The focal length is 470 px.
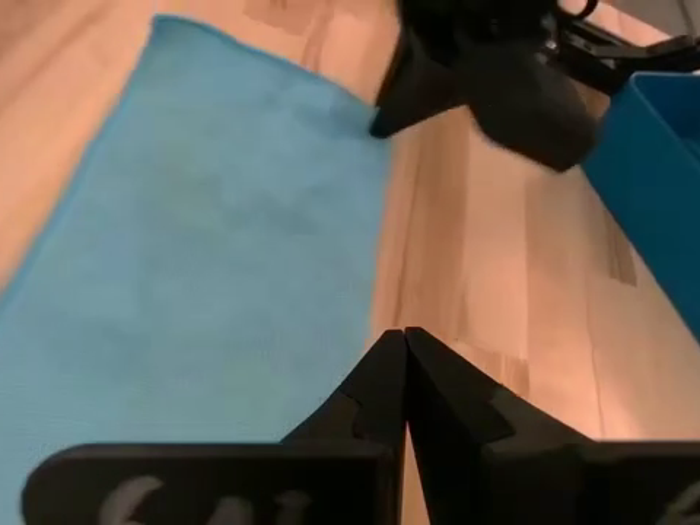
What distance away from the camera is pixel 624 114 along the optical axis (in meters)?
0.324

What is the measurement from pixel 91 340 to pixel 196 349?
0.134ft

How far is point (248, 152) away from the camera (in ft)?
0.876

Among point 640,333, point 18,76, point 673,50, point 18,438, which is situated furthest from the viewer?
point 673,50

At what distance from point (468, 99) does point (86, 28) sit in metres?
0.228

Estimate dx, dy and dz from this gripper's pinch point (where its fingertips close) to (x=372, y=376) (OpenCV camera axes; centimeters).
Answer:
(-0.8, -0.1, -3.1)

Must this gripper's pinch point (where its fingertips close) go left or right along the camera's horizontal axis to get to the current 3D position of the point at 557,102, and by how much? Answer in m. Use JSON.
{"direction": "right", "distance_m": 0.069}

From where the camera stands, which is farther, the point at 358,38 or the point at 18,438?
the point at 358,38

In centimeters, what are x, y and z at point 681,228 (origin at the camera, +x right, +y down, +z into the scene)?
(21.7, -2.2, 30.3)

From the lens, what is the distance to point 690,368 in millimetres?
293

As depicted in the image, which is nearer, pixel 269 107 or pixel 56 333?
pixel 56 333

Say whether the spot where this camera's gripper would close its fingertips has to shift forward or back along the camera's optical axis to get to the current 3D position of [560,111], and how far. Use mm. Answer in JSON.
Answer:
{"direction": "forward", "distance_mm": 72}

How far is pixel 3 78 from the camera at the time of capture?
0.790 ft

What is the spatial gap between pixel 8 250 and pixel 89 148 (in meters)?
0.066

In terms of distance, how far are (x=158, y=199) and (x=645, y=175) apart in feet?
1.016

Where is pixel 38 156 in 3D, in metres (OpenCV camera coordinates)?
(-0.148, -0.050, 0.225)

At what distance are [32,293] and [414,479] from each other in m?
0.178

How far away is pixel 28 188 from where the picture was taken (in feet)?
0.706

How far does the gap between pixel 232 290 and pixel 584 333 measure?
0.206 m

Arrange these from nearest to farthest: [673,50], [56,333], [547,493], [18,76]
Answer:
[547,493], [56,333], [18,76], [673,50]

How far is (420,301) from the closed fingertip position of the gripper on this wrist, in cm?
14.7

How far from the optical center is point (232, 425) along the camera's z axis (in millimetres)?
192

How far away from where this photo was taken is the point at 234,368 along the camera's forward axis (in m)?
0.204

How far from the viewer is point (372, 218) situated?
273 millimetres

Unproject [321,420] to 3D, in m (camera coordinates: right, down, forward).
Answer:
(-0.004, 0.021, 0.063)

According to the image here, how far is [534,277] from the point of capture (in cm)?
28.9

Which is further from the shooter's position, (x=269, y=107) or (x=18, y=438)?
(x=269, y=107)
